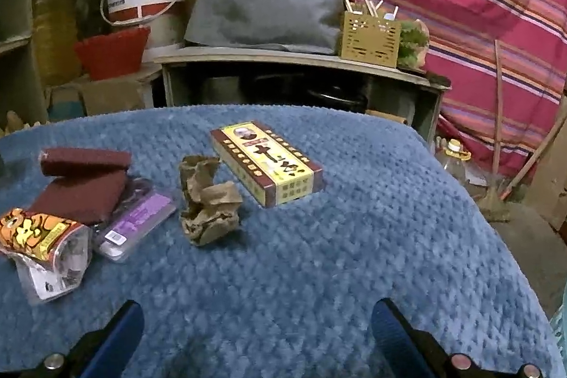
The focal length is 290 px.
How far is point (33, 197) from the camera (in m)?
0.247
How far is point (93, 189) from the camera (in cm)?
21.3
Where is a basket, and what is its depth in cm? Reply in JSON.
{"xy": [369, 39], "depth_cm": 60.1}
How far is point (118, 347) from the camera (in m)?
0.082
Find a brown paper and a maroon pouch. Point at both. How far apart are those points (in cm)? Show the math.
Brown paper: pixel (208, 216), depth ≈ 19.9 cm
Maroon pouch: pixel (56, 161), depth ≈ 19.5 cm
Offset across the image ≈ 13.9 cm
Depth offset = 19.9 - 19.5 = 0.4 cm
Distance = √(offset across the image² + depth offset²) = √(13.9² + 0.4²) = 13.9 cm
